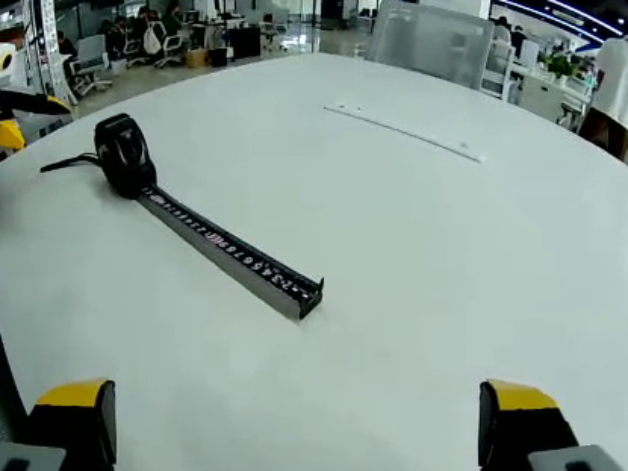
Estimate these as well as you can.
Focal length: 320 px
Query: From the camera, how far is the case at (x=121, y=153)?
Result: 295 mm
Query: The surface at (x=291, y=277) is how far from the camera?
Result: 234 mm
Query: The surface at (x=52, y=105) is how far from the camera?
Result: 292 mm
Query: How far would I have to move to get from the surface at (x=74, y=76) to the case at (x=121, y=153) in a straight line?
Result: 4828 mm
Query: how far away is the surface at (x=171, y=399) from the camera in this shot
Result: 168 mm
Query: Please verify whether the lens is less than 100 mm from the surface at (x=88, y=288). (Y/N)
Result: N
